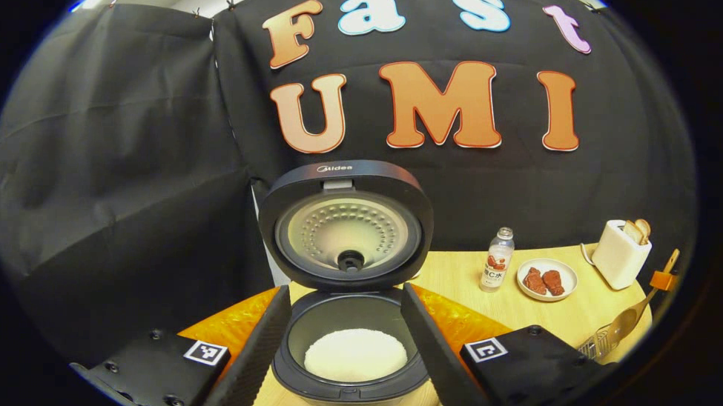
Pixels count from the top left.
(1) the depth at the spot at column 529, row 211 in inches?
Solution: 24.7
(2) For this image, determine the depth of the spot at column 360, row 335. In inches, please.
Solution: 15.5
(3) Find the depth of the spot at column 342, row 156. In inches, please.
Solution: 32.6
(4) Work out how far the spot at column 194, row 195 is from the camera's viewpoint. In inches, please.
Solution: 28.0
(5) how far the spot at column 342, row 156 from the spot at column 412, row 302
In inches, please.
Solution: 29.6
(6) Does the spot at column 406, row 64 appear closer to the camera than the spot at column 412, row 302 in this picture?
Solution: No
